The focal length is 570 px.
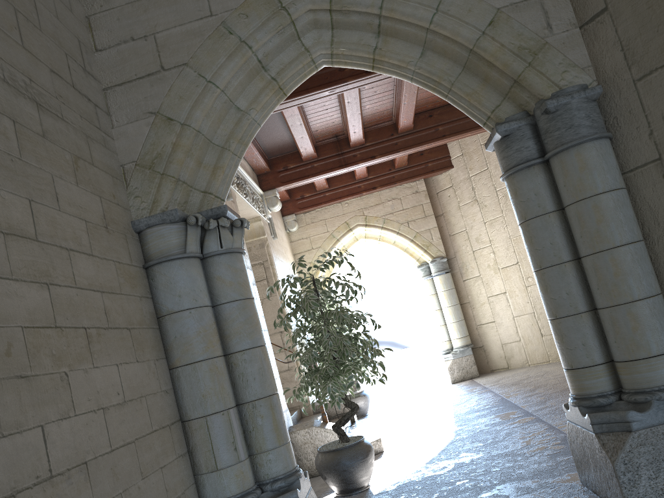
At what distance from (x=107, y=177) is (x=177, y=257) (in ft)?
1.46

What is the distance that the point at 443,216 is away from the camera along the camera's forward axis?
8.43m

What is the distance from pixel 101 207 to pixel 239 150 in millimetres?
764

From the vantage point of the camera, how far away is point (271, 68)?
2.76 meters

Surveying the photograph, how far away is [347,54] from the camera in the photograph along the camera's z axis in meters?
2.78

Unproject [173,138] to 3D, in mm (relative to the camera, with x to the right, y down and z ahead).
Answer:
(-722, -625, 2614)

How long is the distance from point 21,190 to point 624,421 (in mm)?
2362

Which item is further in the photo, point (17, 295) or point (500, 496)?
point (500, 496)

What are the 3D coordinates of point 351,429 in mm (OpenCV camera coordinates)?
(195, 1519, 5672)

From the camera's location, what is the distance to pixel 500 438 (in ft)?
13.7

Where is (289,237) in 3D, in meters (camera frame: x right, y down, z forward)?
(-0.62, -0.56, 8.45)

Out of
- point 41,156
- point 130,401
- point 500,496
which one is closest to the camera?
point 41,156

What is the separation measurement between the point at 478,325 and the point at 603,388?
5824mm

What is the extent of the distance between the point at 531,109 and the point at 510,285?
5.47 meters

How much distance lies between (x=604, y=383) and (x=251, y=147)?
4.41 m

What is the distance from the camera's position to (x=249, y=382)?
8.57ft

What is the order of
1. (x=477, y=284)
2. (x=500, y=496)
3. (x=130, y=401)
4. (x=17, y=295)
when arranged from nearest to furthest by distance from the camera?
(x=17, y=295), (x=130, y=401), (x=500, y=496), (x=477, y=284)

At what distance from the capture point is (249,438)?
258cm

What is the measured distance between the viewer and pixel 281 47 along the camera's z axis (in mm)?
2725

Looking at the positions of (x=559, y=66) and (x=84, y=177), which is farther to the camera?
(x=559, y=66)

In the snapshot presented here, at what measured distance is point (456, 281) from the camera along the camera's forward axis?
331 inches

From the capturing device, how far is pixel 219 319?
2.65 meters

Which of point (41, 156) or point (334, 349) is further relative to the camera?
point (334, 349)
